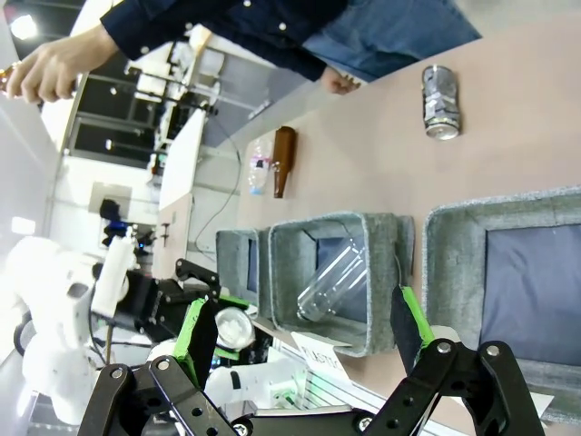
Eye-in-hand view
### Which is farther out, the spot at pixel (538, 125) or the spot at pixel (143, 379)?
the spot at pixel (538, 125)

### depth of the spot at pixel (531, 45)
27.3 cm

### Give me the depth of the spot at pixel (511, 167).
31.9 cm

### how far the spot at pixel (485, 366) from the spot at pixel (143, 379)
11.2 cm

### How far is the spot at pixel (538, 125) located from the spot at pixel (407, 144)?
23.2 cm

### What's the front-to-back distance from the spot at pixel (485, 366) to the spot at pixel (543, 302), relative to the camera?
17.0 cm

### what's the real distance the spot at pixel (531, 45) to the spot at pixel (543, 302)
30.0 cm

